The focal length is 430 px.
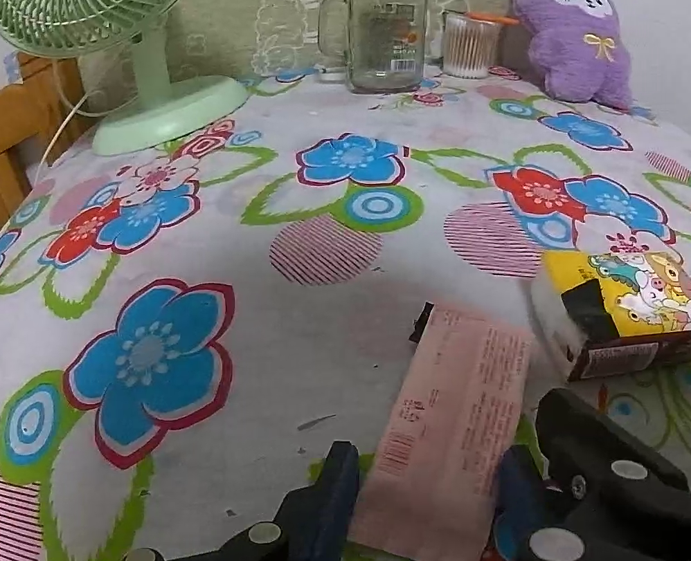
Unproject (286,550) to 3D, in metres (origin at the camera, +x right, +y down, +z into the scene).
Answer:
(-0.014, 0.052, 0.071)

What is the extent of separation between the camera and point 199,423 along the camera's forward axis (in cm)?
13.8

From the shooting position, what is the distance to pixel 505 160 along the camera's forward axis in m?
0.269

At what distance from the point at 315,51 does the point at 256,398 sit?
47.2 cm

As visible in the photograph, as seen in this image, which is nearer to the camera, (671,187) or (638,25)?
(671,187)

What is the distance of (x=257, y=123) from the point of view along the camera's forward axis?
35.0cm

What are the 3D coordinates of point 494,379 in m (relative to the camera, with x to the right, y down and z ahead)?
(0.049, 0.032, 0.132)

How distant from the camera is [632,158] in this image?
0.283 m

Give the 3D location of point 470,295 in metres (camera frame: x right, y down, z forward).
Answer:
(0.052, 0.006, 0.172)

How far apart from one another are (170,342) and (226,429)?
5.3cm

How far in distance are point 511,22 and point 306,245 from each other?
36.1cm

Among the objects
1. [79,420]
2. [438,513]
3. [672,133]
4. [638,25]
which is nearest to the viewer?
[438,513]

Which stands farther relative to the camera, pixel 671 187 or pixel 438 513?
pixel 671 187

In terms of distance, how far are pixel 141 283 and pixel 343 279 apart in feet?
0.343

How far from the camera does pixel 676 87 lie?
51.2cm

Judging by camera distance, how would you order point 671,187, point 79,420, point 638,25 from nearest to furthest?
point 79,420 < point 671,187 < point 638,25

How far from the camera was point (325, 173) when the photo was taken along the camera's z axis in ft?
0.863

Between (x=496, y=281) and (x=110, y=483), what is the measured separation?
17.5cm

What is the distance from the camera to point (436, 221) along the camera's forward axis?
0.215 meters

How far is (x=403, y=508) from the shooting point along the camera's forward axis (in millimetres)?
105

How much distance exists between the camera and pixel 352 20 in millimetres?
348

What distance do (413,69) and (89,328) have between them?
13.73 inches

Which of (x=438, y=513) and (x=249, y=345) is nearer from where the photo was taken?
(x=438, y=513)
